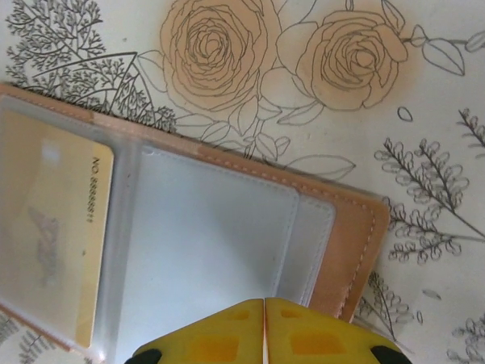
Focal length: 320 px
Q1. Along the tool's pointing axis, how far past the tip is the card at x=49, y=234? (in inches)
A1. About 1.4 inches

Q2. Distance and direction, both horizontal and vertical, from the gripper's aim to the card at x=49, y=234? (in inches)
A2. Left: 3.4 inches and up: 0.2 inches

